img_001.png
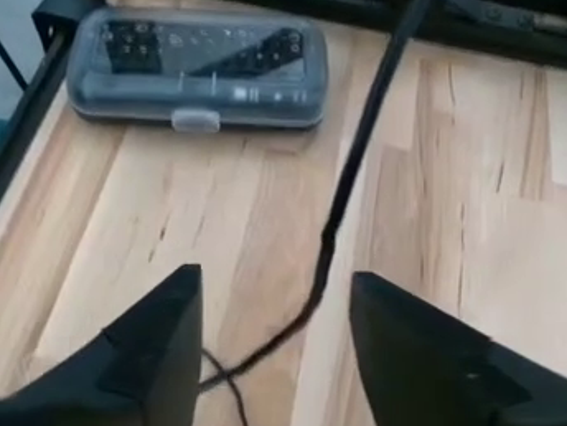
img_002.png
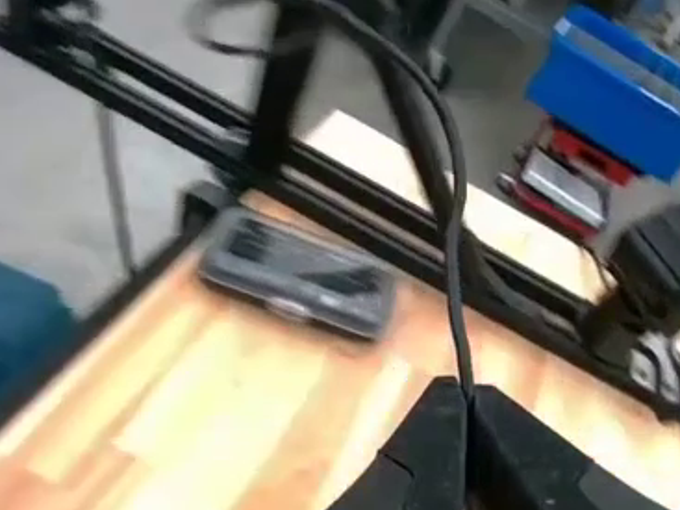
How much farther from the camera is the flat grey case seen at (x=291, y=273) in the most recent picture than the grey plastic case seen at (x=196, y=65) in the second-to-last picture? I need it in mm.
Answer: 155 mm
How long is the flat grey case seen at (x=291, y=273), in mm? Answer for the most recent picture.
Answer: 151 mm
